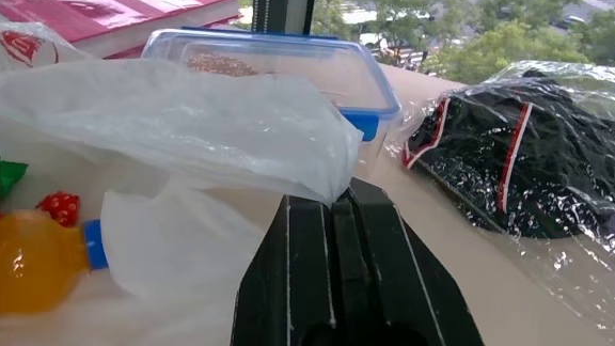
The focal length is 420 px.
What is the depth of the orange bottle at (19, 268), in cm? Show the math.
Physical size ≈ 5.0 cm
Edges: (7, 215), (30, 312)
Apparent size = √((30 − 7)² + (312 − 215)²) = 100 px
Distance from the camera = focal length × physical size / apparent size = 420 × 5.0 / 100 = 21.0 cm
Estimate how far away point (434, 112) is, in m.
0.337
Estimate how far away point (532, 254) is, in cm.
27.5
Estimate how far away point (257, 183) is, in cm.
9.3
